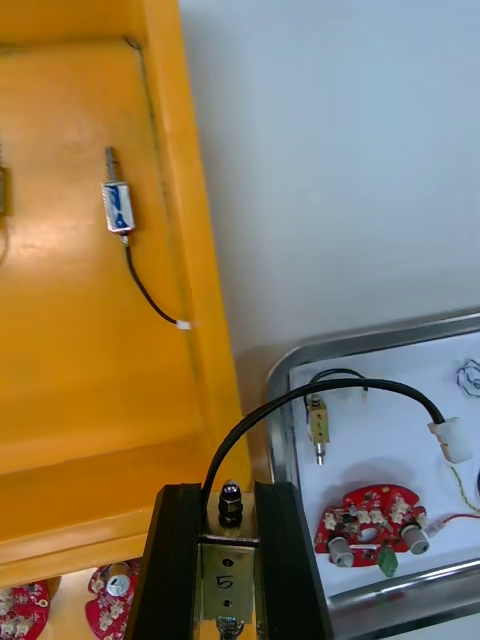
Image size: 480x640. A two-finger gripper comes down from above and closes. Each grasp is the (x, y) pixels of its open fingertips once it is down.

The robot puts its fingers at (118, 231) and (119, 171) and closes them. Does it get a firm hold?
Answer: No

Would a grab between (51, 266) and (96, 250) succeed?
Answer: No

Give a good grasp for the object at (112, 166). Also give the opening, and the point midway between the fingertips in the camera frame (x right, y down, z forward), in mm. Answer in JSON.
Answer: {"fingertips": [[89, 204], [148, 200]], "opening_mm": 37, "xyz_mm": [-71, -69, 250]}

